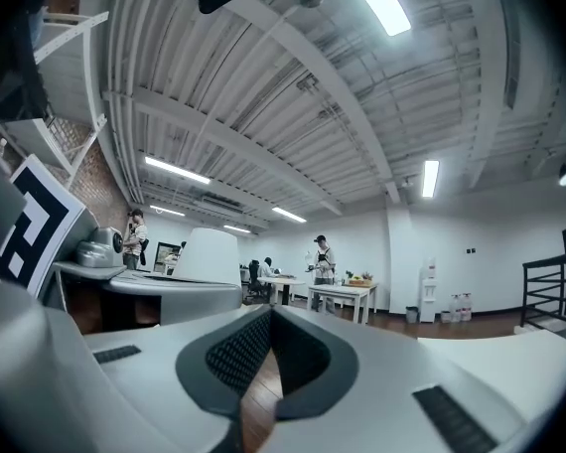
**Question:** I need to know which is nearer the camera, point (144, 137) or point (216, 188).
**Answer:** Point (144, 137).

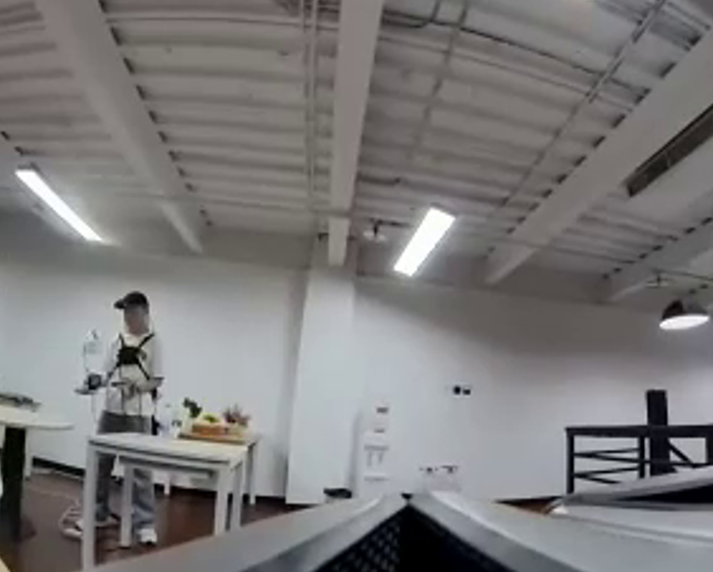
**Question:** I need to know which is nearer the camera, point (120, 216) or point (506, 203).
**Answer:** Point (506, 203).

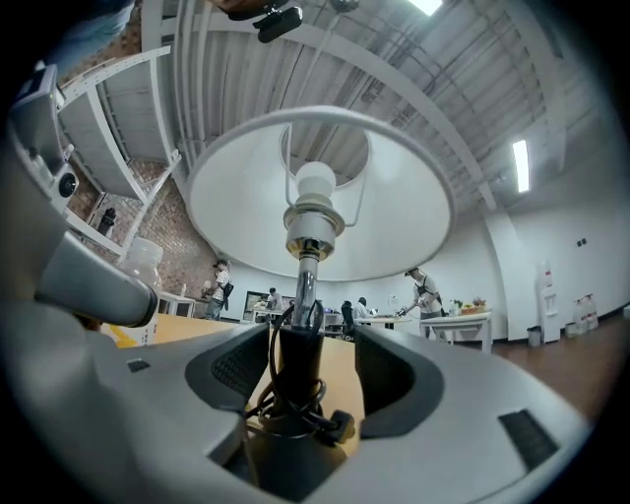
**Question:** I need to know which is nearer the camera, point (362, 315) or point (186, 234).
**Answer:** Point (186, 234).

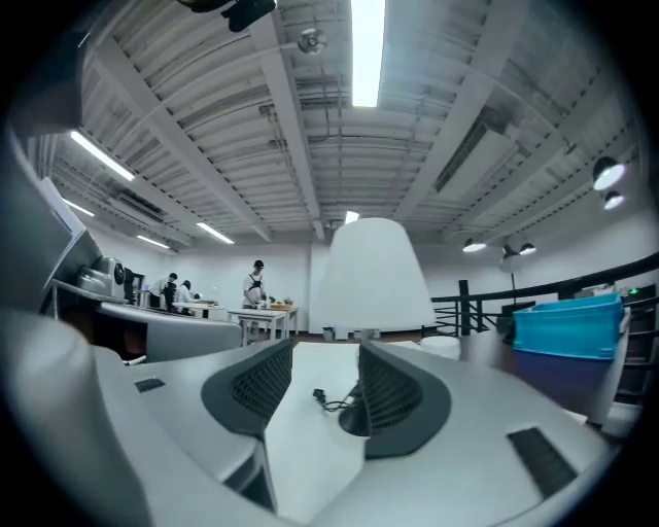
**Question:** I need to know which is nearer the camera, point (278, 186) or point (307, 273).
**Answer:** Point (278, 186).

